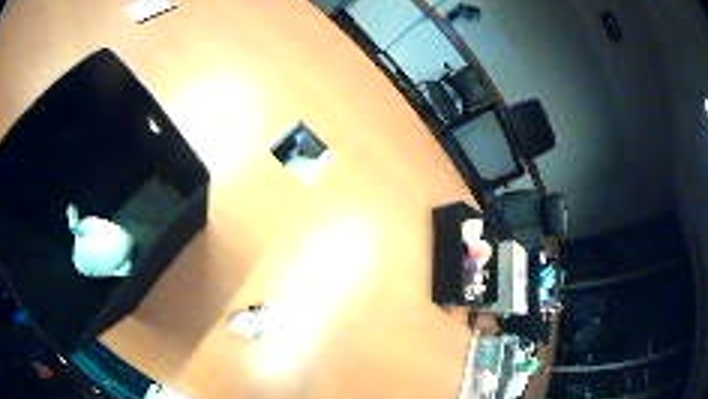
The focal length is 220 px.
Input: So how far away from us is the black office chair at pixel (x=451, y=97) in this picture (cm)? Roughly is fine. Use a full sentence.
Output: The black office chair at pixel (x=451, y=97) has a depth from the camera of 217 cm.
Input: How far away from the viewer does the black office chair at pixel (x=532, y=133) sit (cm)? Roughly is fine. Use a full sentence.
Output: From the lens, the black office chair at pixel (x=532, y=133) is about 81 cm away.
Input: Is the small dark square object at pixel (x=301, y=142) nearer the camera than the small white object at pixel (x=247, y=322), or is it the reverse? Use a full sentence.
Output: In this photo, of the small dark square object at pixel (x=301, y=142) and the small white object at pixel (x=247, y=322), the one closer to the camera is the small white object.
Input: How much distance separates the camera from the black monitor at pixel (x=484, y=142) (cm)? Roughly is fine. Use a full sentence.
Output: The z-distance from the camera to the black monitor at pixel (x=484, y=142) is 122 cm.
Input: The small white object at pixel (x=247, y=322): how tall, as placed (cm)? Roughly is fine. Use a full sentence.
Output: In this pose, the height of the small white object at pixel (x=247, y=322) is 5 cm.
